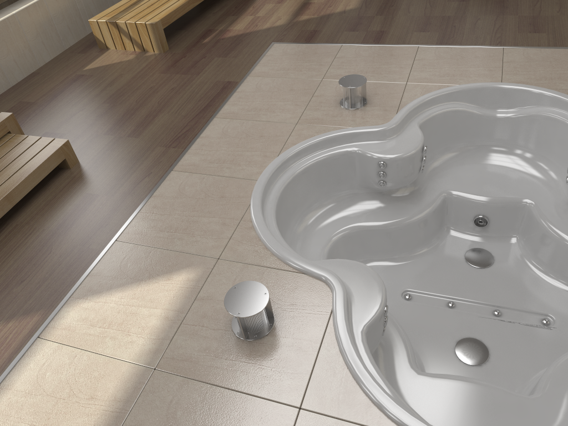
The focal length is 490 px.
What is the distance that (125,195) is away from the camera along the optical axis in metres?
2.34

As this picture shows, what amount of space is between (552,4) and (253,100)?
220 centimetres

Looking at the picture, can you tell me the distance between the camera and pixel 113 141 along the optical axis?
272 centimetres

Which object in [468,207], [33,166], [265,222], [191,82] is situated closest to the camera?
[265,222]

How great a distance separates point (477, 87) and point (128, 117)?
78.2 inches

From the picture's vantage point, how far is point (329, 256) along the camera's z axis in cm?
248

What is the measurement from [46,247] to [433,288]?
183 centimetres

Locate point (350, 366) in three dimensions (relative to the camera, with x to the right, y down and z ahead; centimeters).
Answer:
(20, 47, 150)

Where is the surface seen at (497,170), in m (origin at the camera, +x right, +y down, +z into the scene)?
(1.19, -0.24, 2.74)

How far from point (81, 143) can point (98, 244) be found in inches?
35.8

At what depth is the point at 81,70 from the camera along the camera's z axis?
3.54 meters

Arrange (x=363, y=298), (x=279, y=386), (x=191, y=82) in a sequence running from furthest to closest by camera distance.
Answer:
1. (x=191, y=82)
2. (x=363, y=298)
3. (x=279, y=386)

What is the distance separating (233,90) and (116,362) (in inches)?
73.1

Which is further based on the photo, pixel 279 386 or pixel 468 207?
pixel 468 207

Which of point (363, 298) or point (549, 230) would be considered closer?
point (363, 298)

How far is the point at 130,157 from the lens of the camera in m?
2.58

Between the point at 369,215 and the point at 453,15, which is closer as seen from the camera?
the point at 369,215

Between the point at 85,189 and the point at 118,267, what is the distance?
0.63m

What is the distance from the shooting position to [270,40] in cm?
351

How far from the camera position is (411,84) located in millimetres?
2785

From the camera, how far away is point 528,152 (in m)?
2.69

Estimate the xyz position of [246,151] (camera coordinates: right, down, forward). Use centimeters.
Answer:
(-19, -31, 249)

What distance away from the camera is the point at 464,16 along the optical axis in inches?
134
